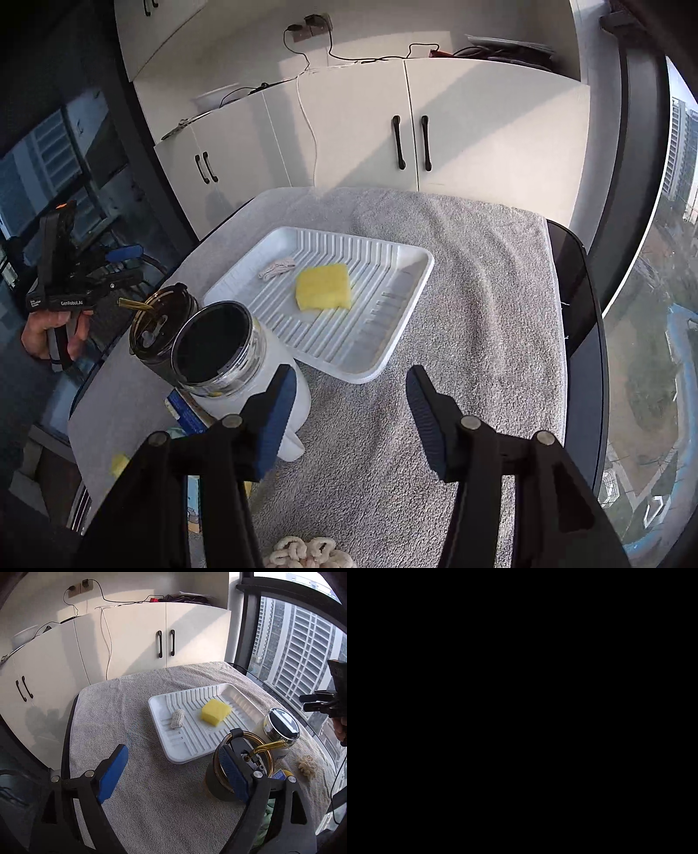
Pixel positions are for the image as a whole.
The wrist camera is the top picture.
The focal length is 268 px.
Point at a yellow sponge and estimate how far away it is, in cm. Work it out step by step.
Pixel: (324, 288)
Edges: (294, 288), (350, 285)
Span in the image = sqrt((350 - 294)^2 + (288 - 285)^2) = 56 px
Real span: about 7.1 cm
Depth = focal length * real span / span in the image = 268 * 7.1 / 56 = 34.0 cm
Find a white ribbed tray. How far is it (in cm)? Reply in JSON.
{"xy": [349, 336], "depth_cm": 29.5}
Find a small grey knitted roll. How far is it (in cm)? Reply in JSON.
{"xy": [277, 267], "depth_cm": 38.3}
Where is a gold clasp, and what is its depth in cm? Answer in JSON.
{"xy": [136, 305], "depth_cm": 18.6}
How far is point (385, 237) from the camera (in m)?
0.414
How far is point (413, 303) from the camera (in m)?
0.272
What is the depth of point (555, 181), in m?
0.397
